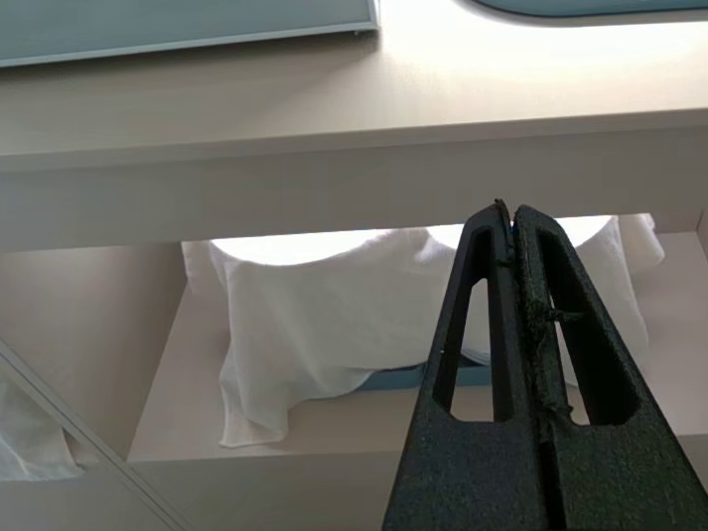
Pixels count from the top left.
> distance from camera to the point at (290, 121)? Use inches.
18.1 inches
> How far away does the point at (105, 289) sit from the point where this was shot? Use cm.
86.4 centimetres
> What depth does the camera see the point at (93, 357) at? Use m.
0.834 metres
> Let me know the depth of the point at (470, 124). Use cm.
42.8 centimetres
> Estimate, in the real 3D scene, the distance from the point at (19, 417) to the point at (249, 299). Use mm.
357 millimetres
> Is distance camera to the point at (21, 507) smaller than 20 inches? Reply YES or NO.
NO
